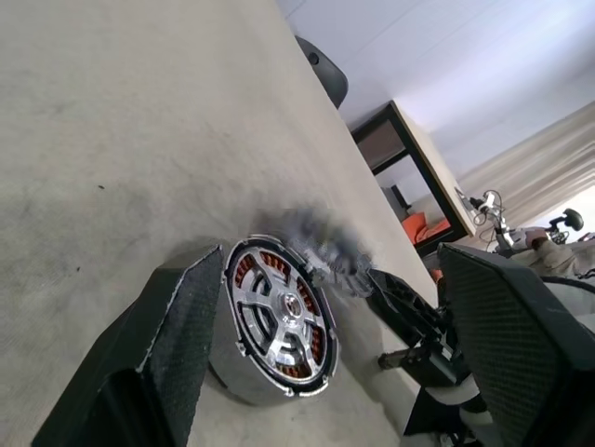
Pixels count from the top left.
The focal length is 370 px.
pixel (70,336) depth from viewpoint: 0.113 m
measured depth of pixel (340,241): 0.314 m
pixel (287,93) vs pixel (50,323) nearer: pixel (50,323)
